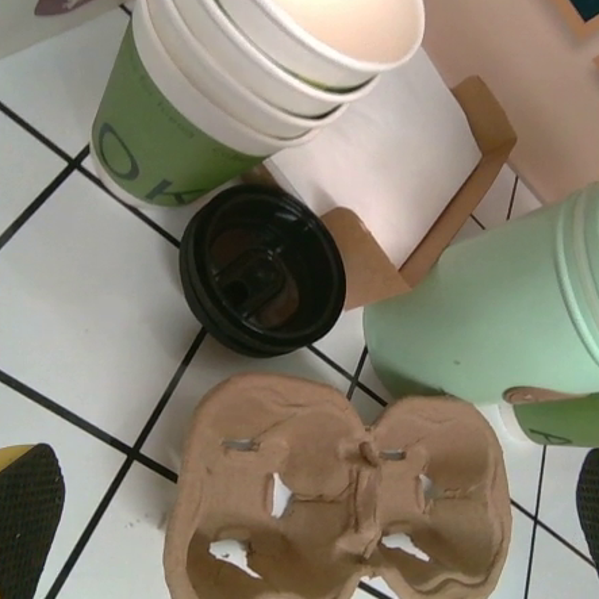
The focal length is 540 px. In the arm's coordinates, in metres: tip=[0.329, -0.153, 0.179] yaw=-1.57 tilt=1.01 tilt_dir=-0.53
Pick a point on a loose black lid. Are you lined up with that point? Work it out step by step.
Loose black lid: at (261, 269)
Spot straight below the gripper: (56, 474)
Gap right in the picture ≈ 0.081 m
Gap up in the picture ≈ 0.104 m
Picture right, in the arm's axes = (cos(yaw), sin(yaw)) = (cos(-1.57), sin(-1.57)) = (0.001, -1.000)
Picture up, in the arm's axes = (-sin(yaw), cos(yaw)) = (1.000, 0.001)
Move = gap right · picture right + gap up · picture up = 0.081 · (0.001, -1.000) + 0.104 · (1.000, 0.001) = (0.104, -0.081) m
Goal = tip + move = (0.329, -0.153) + (0.104, -0.081) = (0.433, -0.234) m
Length of the move = √(0.104² + (-0.081)²) = 0.132 m
Lined up (within 0.02 m)? 0.132 ≥ 0.02, so no
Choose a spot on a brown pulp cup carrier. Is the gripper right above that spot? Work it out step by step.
Brown pulp cup carrier: at (336, 505)
Spot straight below the gripper: (56, 474)
Gap right in the picture ≈ 0.127 m
Gap up in the picture ≈ -0.013 m
Picture right, in the arm's axes = (cos(yaw), sin(yaw)) = (cos(-1.57), sin(-1.57)) = (0.001, -1.000)
Picture up, in the arm's axes = (-sin(yaw), cos(yaw)) = (1.000, 0.001)
Move = gap right · picture right + gap up · picture up = 0.127 · (0.001, -1.000) + (-0.013) · (1.000, 0.001) = (-0.013, -0.127) m
Goal = tip + move = (0.329, -0.153) + (-0.013, -0.127) = (0.316, -0.280) m
Length of the move = √((-0.013)² + (-0.127)²) = 0.128 m
Lined up (within 0.02 m)? 0.128 ≥ 0.02, so no
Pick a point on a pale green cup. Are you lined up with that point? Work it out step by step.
Pale green cup: at (491, 321)
Spot straight below the gripper: (56, 474)
Gap right in the picture ≈ 0.178 m
Gap up in the picture ≈ 0.076 m
Picture right, in the arm's axes = (cos(yaw), sin(yaw)) = (cos(-1.57), sin(-1.57)) = (0.001, -1.000)
Picture up, in the arm's axes = (-sin(yaw), cos(yaw)) = (1.000, 0.001)
Move = gap right · picture right + gap up · picture up = 0.178 · (0.001, -1.000) + 0.076 · (1.000, 0.001) = (0.076, -0.178) m
Goal = tip + move = (0.329, -0.153) + (0.076, -0.178) = (0.405, -0.331) m
Length of the move = √(0.076² + (-0.178)²) = 0.194 m
Lined up (within 0.02 m)? 0.194 ≥ 0.02, so no
